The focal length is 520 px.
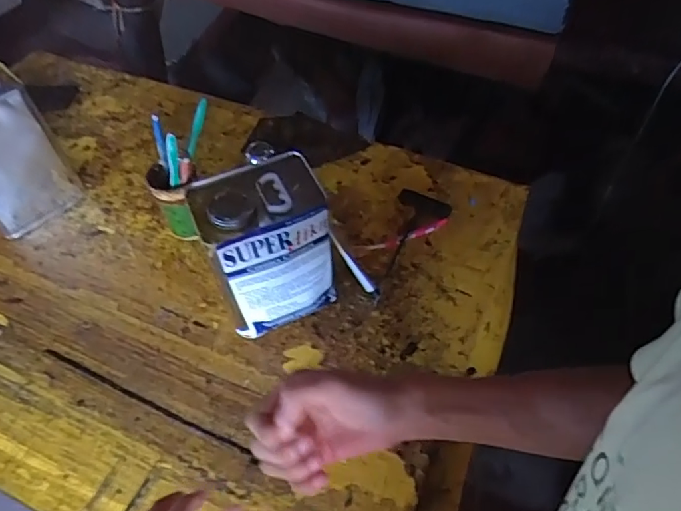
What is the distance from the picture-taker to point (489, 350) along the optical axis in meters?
0.776

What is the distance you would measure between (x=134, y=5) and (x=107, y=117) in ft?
2.346

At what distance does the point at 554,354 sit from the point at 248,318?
5.247 ft

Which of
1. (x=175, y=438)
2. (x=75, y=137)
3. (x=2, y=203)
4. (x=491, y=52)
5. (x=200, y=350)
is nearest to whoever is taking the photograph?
(x=175, y=438)

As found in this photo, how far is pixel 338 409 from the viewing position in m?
0.362

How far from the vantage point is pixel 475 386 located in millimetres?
411

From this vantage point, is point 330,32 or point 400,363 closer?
point 400,363

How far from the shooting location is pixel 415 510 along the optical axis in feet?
2.044

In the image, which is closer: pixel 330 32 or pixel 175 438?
pixel 175 438

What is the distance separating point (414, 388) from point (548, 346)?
176.7 cm

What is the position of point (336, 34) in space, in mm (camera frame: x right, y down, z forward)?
(-9, -636, 1497)

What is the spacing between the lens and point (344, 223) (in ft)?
2.969

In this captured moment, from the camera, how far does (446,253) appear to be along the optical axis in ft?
2.800

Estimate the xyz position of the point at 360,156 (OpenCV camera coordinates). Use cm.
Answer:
(3.9, -19.2, 100.1)

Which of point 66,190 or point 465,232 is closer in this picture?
point 465,232

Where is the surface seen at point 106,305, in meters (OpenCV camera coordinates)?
(-0.366, 0.079, 0.831)

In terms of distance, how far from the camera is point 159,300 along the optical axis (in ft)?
2.717

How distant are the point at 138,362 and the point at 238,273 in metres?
0.245

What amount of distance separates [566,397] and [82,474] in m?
0.593

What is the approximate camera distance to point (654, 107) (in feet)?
4.321

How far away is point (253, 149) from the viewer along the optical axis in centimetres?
91.5

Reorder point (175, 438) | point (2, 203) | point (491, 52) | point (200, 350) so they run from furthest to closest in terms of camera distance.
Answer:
point (491, 52)
point (2, 203)
point (200, 350)
point (175, 438)

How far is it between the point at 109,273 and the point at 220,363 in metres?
0.268
